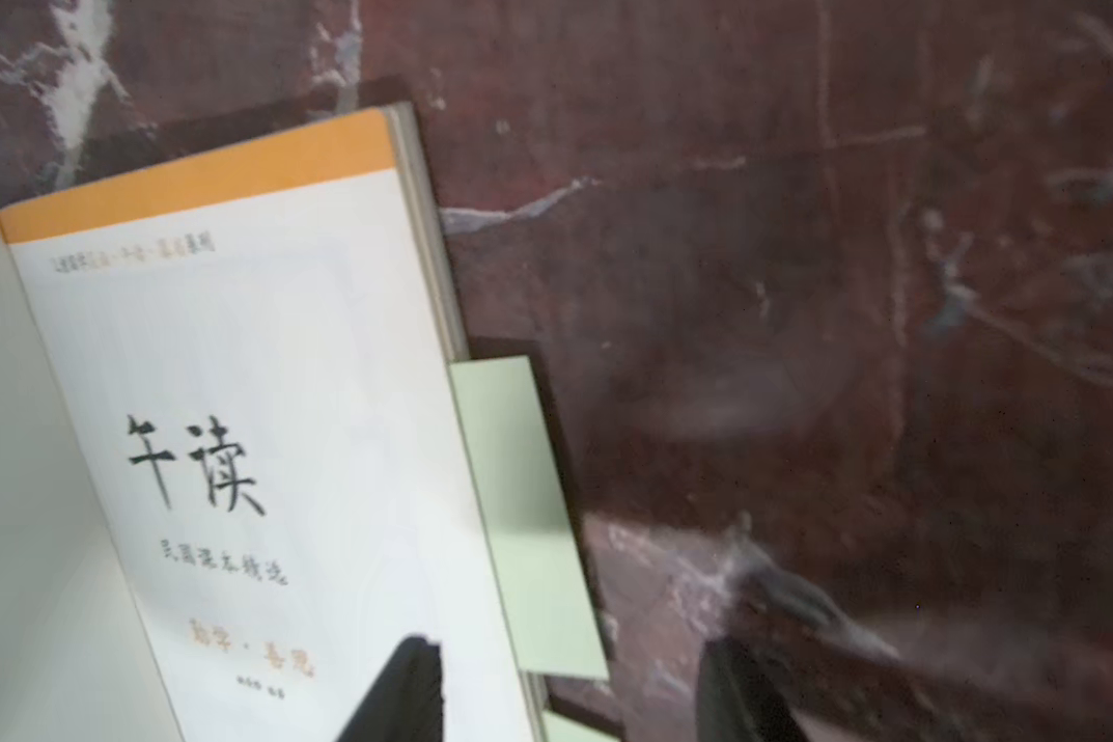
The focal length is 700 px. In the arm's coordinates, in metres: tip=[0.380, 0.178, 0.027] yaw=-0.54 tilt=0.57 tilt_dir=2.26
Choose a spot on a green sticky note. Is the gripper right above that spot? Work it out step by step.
Green sticky note: at (545, 598)
Where the gripper would land: (621, 602)
Gap right in the picture ≈ -0.014 m
Gap up in the picture ≈ -0.005 m
Picture right, in the arm's axes = (cos(yaw), sin(yaw)) = (cos(-0.54), sin(-0.54)) = (0.858, -0.514)
Picture up, in the arm's axes = (-sin(yaw), cos(yaw)) = (0.514, 0.858)
Move = gap right × picture right + gap up × picture up = -0.014 × (0.858, -0.514) + (-0.005) × (0.514, 0.858) = (-0.015, 0.003) m
New position = tip + move = (0.380, 0.178) + (-0.015, 0.003) = (0.365, 0.181) m
Length of the move = √((-0.015)² + 0.003²) = 0.015 m
Lined up (within 0.02 m)? 0.015 < 0.02, so yes
